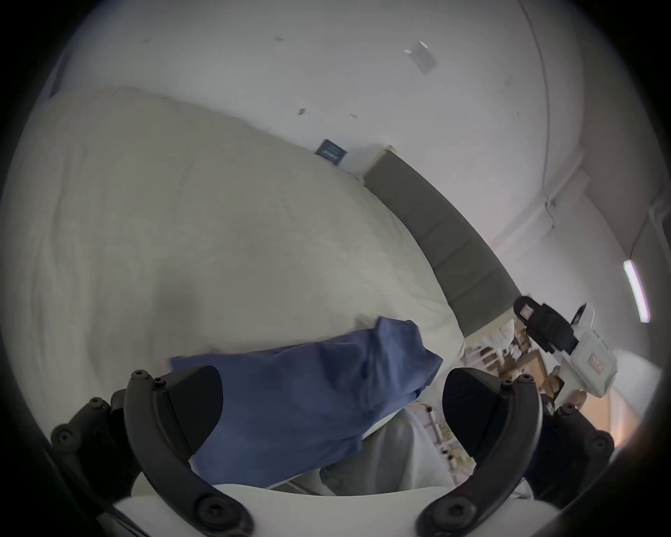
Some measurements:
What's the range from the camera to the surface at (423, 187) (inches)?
The depth is 35.7 inches.
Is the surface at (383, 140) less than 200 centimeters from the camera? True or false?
True
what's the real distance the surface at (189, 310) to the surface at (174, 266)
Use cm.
Around 6.1 centimeters, point to point.
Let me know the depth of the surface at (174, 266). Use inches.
It's 7.4 inches away.
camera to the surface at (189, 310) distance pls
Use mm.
The depth is 178 millimeters.
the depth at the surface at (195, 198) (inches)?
The camera is 10.5 inches from the surface at (195, 198).
